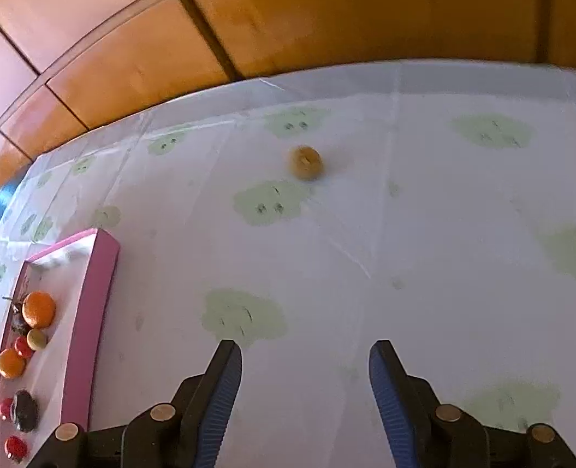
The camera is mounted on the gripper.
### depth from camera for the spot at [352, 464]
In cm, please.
About 14.4 cm from the camera.

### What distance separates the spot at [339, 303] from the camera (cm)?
Roughly 19.8 cm from the viewpoint.

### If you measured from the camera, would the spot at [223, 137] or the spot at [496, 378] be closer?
The spot at [496, 378] is nearer the lens.

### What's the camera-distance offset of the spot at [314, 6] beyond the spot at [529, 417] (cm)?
The spot at [314, 6] sits 17.8 cm further back.

